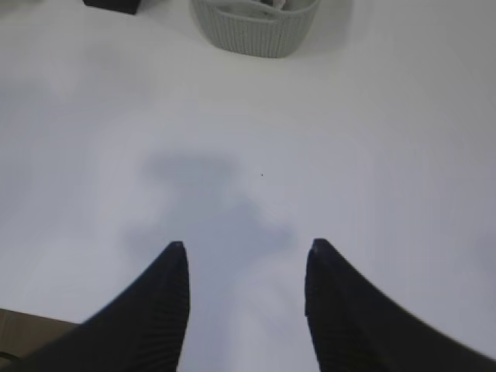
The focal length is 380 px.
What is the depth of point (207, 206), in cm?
41.7
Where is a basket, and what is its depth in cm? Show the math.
Location: (250, 27)
Edges: (202, 29), (308, 29)
Span in pixels = 308 - 202 = 106 px
Real span ~ 12.8 cm
Depth = focal length * real span / span in pixels = 380 * 12.8 / 106 = 45.9 cm
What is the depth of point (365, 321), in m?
0.075
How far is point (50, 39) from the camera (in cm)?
49.1
